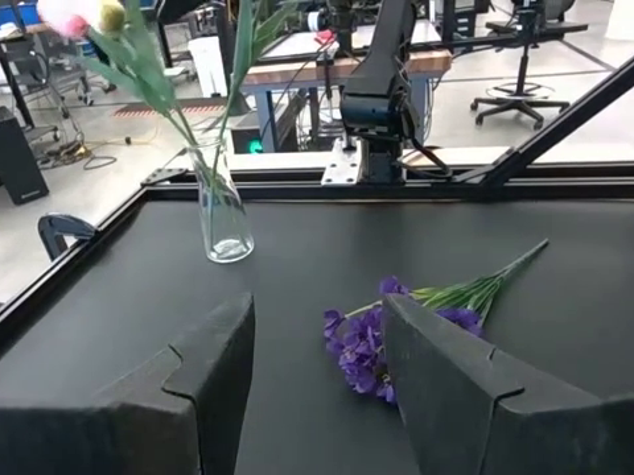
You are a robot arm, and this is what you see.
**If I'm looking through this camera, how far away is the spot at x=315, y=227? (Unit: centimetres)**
~54.6 centimeters

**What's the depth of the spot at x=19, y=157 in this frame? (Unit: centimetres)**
~279.9 centimeters

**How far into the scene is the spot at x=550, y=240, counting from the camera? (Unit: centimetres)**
~47.8 centimeters

